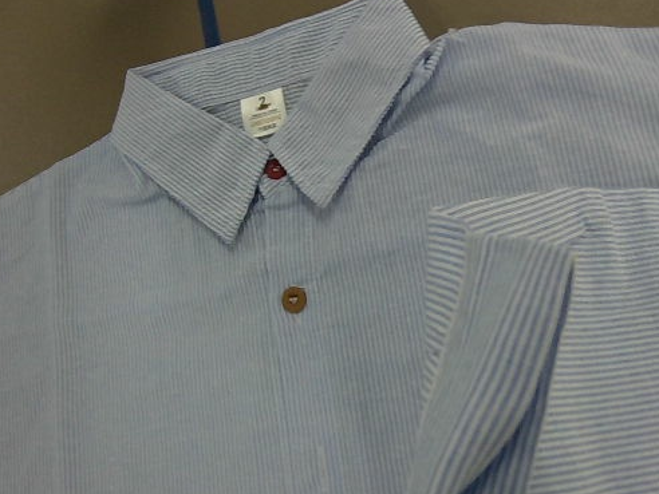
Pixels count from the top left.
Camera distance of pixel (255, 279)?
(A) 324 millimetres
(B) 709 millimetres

(A) 324 millimetres

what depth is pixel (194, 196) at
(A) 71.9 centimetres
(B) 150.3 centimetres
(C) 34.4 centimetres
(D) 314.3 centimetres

(C) 34.4 centimetres

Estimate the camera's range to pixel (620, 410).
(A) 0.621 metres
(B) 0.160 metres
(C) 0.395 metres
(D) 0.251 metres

(D) 0.251 metres

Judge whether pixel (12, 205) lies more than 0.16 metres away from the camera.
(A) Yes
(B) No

(A) Yes

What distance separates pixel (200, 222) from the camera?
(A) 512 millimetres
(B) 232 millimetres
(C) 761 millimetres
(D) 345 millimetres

(D) 345 millimetres

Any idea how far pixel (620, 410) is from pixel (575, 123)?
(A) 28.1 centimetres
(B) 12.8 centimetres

(B) 12.8 centimetres

